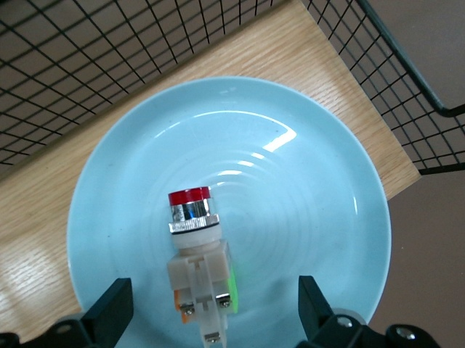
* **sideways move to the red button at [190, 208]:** 1.4 cm to the left
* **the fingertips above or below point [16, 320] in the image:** above
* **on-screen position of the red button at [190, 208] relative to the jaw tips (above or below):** above
